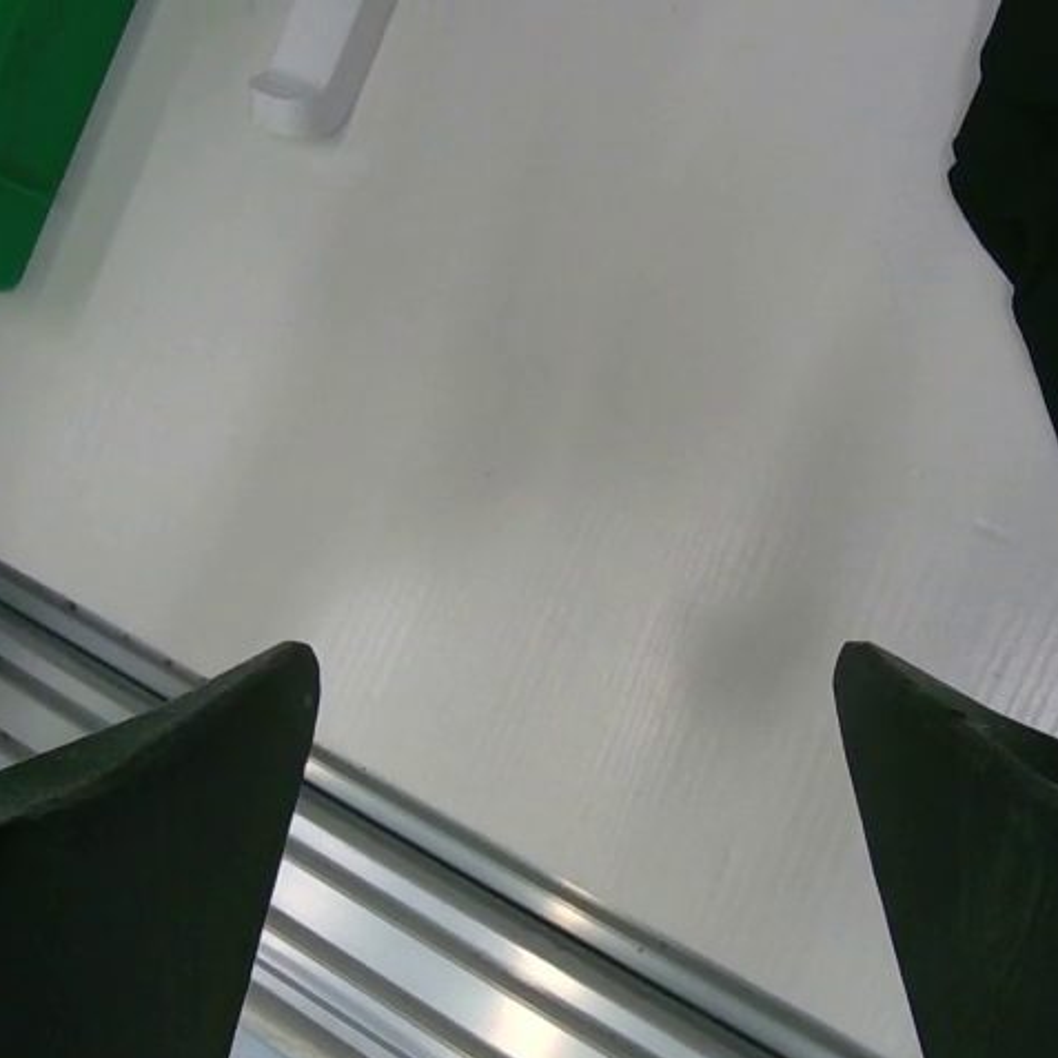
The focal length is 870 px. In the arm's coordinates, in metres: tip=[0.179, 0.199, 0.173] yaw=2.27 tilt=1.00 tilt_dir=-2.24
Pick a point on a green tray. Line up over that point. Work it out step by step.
Green tray: at (23, 83)
Where the gripper would land: (714, 640)
Gap right in the image: about -0.280 m
Gap up in the image: about 0.228 m
Image right, in the arm's axes = (cos(yaw), sin(yaw)) = (cos(2.27), sin(2.27)) = (-0.644, 0.765)
Image up, in the arm's axes = (-sin(yaw), cos(yaw)) = (-0.765, -0.644)
Move = gap right * image right + gap up * image up = -0.280 * (-0.644, 0.765) + 0.228 * (-0.765, -0.644) = (0.006, -0.361) m
Target = tip + move = (0.179, 0.199) + (0.006, -0.361) = (0.185, -0.162) m
Length of the move = sqrt(0.006^2 + (-0.361)^2) = 0.361 m
Lined up already (within 0.02 m)? 0.361 >= 0.02, so no
